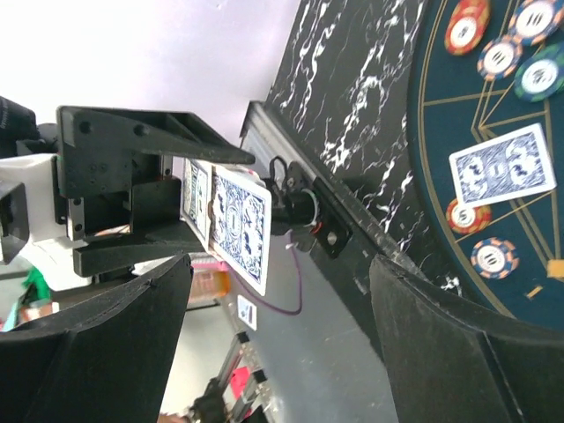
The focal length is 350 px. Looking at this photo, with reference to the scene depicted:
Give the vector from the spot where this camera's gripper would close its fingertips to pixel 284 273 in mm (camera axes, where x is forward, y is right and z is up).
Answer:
(580, 5, -103)

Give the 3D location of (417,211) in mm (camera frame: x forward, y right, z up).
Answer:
(441, 173, 4)

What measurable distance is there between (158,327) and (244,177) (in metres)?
0.119

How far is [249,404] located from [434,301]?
0.975 meters

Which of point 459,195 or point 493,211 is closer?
point 493,211

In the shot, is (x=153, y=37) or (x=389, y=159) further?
(x=153, y=37)

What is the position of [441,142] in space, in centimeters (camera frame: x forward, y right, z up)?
(40.1, 18.5, 8.5)

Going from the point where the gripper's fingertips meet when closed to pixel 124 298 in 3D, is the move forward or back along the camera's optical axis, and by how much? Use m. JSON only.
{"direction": "back", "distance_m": 0.057}

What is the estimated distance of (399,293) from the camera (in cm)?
10.9

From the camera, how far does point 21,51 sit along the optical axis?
0.533 meters

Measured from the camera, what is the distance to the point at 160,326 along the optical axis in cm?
11.2

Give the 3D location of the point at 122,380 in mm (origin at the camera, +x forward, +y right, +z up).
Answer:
(85, -40, -41)

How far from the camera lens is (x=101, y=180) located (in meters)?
0.242

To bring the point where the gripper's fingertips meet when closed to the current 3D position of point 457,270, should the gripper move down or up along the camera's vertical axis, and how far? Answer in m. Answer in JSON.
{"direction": "down", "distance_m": 0.044}

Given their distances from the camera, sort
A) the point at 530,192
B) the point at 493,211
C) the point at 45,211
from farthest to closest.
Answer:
the point at 493,211, the point at 530,192, the point at 45,211

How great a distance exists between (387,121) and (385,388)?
38.8cm

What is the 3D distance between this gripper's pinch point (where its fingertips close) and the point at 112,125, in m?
0.152

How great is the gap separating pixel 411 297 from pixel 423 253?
0.368 meters

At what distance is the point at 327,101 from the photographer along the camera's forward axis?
22.46 inches

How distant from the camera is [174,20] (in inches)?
23.49

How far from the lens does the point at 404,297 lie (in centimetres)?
10.5

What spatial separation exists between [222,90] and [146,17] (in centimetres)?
19.8

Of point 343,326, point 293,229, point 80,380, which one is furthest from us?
point 293,229

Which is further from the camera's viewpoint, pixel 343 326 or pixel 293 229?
pixel 293 229

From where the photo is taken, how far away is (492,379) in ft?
0.202

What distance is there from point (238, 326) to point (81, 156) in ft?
2.633

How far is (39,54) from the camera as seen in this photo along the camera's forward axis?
0.545 metres
